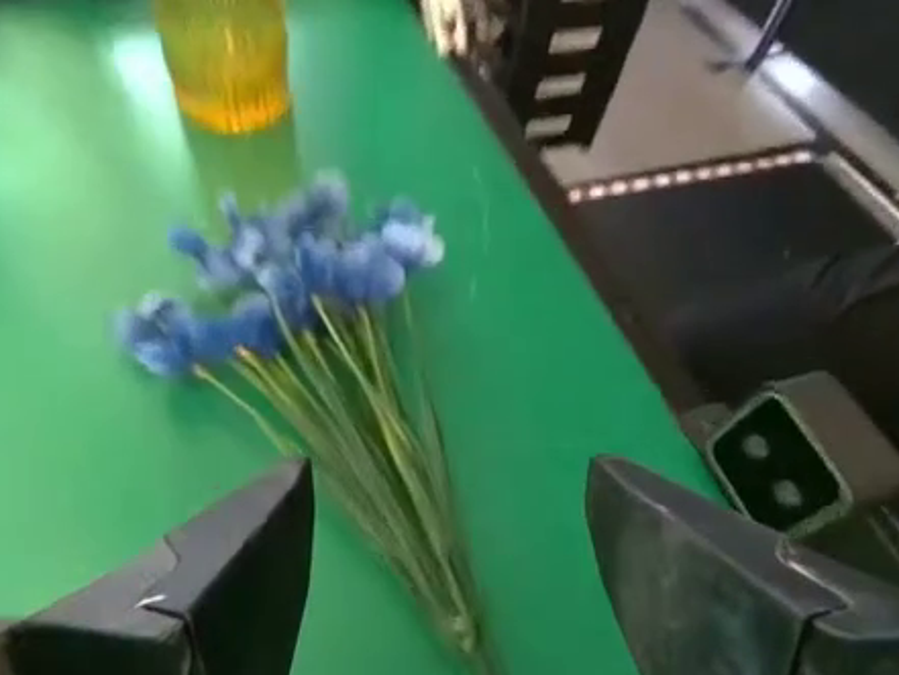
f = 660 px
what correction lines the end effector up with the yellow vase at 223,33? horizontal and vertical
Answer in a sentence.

Lining the jaws up with the yellow vase at 223,33 requires a translation of 3.5 inches to the left and 3.9 inches up.

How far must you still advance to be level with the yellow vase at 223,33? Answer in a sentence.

Ignoring sideways offset, the yellow vase at 223,33 is ahead of the fingertips along the gripper's axis by 9.7 inches.

